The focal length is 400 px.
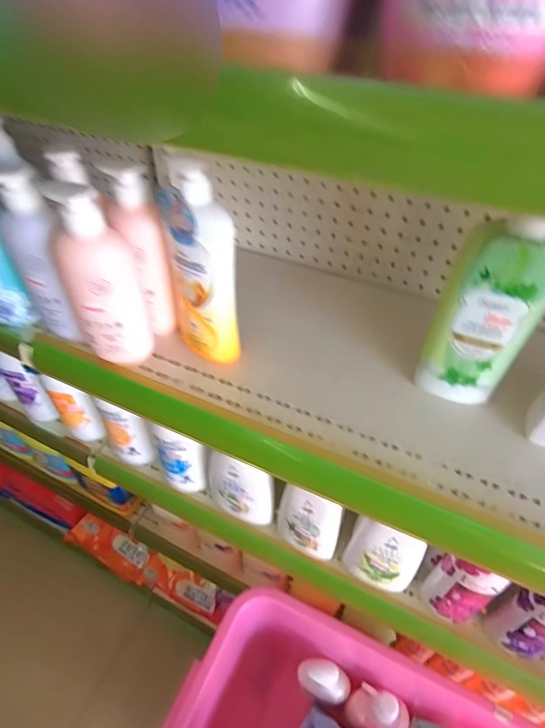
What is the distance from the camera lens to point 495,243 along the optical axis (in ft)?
1.122

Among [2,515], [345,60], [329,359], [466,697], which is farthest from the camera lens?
[2,515]

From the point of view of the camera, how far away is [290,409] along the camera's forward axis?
1.509ft

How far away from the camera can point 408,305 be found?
456mm

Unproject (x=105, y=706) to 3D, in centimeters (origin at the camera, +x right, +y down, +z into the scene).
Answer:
(-47.2, 96.9, 113.5)

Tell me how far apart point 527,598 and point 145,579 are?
1027 millimetres

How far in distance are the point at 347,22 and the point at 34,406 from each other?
0.783 metres

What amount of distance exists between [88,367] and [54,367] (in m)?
0.045

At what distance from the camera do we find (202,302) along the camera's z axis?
439 millimetres

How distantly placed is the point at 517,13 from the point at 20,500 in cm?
168.7

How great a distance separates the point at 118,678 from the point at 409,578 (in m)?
1.093

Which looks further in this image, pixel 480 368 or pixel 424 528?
pixel 424 528

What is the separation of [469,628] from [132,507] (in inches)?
28.38

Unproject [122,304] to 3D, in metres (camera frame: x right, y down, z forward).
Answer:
(-0.160, -0.064, 0.428)

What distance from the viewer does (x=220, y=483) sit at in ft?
1.982

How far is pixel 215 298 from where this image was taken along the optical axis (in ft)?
1.438

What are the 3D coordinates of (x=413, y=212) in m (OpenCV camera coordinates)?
(0.137, -0.147, 0.390)

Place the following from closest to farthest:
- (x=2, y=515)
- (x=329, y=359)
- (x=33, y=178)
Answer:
(x=33, y=178)
(x=329, y=359)
(x=2, y=515)

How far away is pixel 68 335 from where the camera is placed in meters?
0.507

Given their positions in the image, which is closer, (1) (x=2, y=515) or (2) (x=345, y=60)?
(2) (x=345, y=60)

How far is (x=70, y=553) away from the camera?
1382mm

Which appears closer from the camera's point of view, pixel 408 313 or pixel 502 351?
pixel 502 351

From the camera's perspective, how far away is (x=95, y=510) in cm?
123.8
